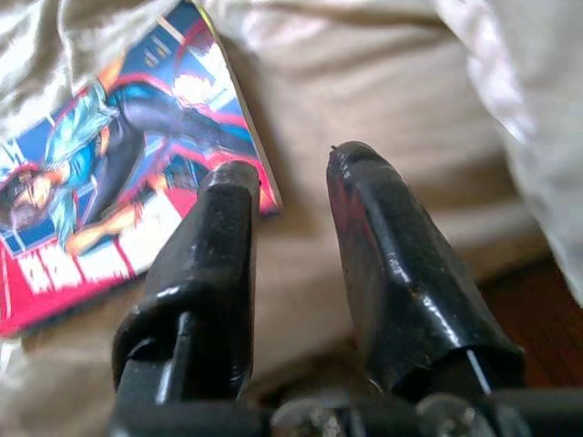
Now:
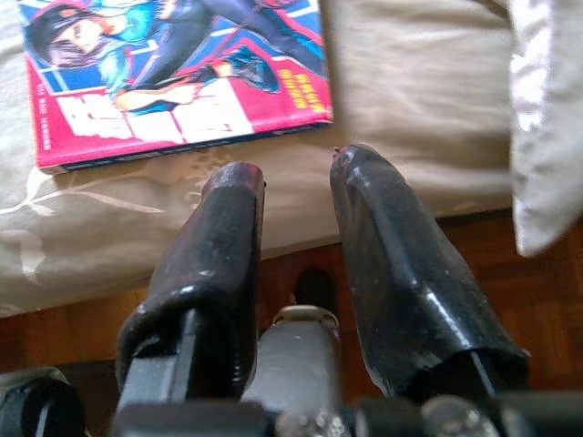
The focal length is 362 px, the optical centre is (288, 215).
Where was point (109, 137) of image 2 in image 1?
[63, 287]
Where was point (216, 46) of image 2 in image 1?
[150, 163]
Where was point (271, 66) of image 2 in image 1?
[205, 165]
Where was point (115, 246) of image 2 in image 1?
[93, 408]
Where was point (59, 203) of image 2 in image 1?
[28, 372]
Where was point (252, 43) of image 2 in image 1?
[183, 148]
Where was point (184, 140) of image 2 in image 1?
[130, 270]
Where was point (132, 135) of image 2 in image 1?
[83, 278]
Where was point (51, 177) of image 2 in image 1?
[19, 343]
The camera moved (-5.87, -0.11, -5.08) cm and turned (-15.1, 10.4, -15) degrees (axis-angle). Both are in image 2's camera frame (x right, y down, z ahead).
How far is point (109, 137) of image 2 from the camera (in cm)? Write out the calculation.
Same point in image 1: (63, 287)
Lens distortion: small
With the camera's turn undone = (63, 287) rotated by (15.1, -10.4, 15) degrees = (-42, 116)
Shift in x = -42 - 109 = -151 px
Pixels from centre = -42 - 288 = -330 px
Depth = (focal length * move right - pixels from centre * move ahead) / shift = (362 * (-5.87) - (-330) * (-5.08)) / (-151) = (-2124.94 - 1676.4) / (-151) = -3801.34 / (-151) = 25.2 cm
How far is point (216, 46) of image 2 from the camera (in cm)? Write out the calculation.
Same point in image 1: (150, 163)
Lens distortion: small
With the camera's turn undone = (150, 163) rotated by (15.1, -10.4, 15) degrees = (87, -2)
Shift in x = 87 - 216 = -129 px
Pixels from centre = 87 - 288 = -201 px
Depth = (focal length * move right - pixels from centre * move ahead) / shift = (362 * (-5.87) - (-201) * (-5.08)) / (-129) = (-2124.94 - 1021.08) / (-129) = -3146.02 / (-129) = 24.4 cm
